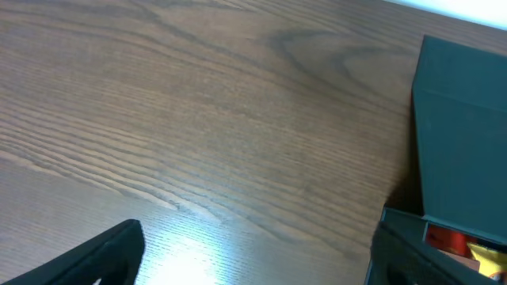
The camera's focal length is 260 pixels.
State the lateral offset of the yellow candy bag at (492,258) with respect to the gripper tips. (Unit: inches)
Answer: right: 10.5
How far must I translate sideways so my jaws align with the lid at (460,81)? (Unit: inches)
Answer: right: 11.0
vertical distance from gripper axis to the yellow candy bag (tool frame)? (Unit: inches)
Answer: down: 6.7
